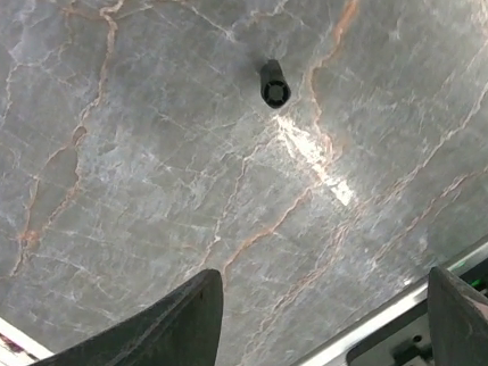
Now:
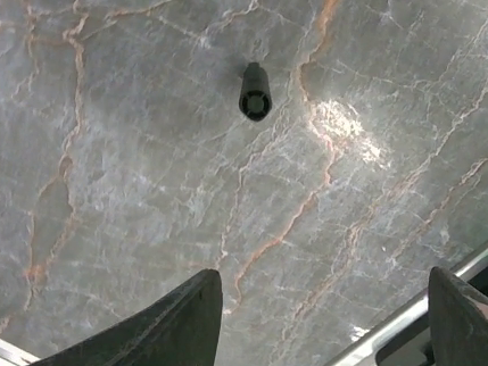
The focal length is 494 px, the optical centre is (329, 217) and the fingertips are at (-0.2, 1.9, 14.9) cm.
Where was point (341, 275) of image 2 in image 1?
[324, 272]
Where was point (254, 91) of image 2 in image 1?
[275, 81]
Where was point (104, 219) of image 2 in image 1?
[106, 192]
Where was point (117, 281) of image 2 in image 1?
[109, 255]
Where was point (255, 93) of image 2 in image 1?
[276, 83]
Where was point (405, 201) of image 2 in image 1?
[391, 207]
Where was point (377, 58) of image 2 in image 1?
[381, 71]
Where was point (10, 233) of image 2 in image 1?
[12, 195]
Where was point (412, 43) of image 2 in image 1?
[413, 62]
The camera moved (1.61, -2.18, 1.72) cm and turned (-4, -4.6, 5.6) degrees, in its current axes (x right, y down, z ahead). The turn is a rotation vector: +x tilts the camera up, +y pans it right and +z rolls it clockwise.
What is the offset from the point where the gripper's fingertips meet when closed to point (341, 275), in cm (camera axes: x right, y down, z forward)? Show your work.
Match in image 1: (324, 272)
Lens distortion: small
With the camera's turn undone = (324, 272) rotated by (4, 4.6, -5.6) degrees = (367, 236)
Shift in y = 236 - 275 = -39 px
Pixels from centre = 236 - 217 = 19 px
Depth = (focal length * move down - pixels from centre * move ahead) / shift = (494 * (-2.18) - 19 * 1.72) / (-39) = (-1076.92 - 32.68) / (-39) = -1109.6 / (-39) = 28.5 cm
Right of the camera = (x - centre x) * depth / focal length = (341 - 329) * 28.5 / 494 = 0.7 cm
Down from the camera = (y - centre y) * depth / focal length = (275 - 217) * 28.5 / 494 = 3.3 cm
From the fingertips = (right, down, depth) - fingertips = (0.7, 3.3, 28.5) - (-0.2, 1.9, 14.9) = (0.9, 1.4, 13.6) cm
Is that point where the fingertips would close? no
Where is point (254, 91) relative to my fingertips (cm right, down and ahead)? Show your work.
Match in image 1: (275, 81)
Lens distortion: small
With the camera's turn undone = (275, 81) rotated by (4, 4.6, -5.6) degrees = (299, 48)
Shift in x = 299 - 254 = 45 px
Pixels from centre = 299 - 329 = -30 px
Depth = (focal length * move right - pixels from centre * move ahead) / shift = (494 * 1.61 - (-30) * 1.72) / 45 = (795.34 - (-51.6)) / 45 = 846.94 / 45 = 18.8 cm
Right of the camera = (x - centre x) * depth / focal length = (254 - 329) * 18.8 / 494 = -2.9 cm
Down from the camera = (y - centre y) * depth / focal length = (91 - 217) * 18.8 / 494 = -4.8 cm
From the fingertips = (right, down, depth) - fingertips = (-2.9, -4.8, 18.8) - (-0.2, 1.9, 14.9) = (-2.7, -6.7, 3.9) cm
Is that point where the fingertips would close? no
